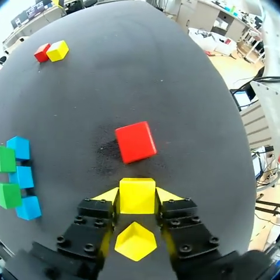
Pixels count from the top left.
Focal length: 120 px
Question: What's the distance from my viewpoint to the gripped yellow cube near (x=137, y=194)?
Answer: 0.094 meters

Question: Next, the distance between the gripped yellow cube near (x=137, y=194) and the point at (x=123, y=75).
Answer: 0.151 meters

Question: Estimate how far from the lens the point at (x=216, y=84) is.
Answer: 0.161 meters

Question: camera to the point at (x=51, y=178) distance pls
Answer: 0.123 meters

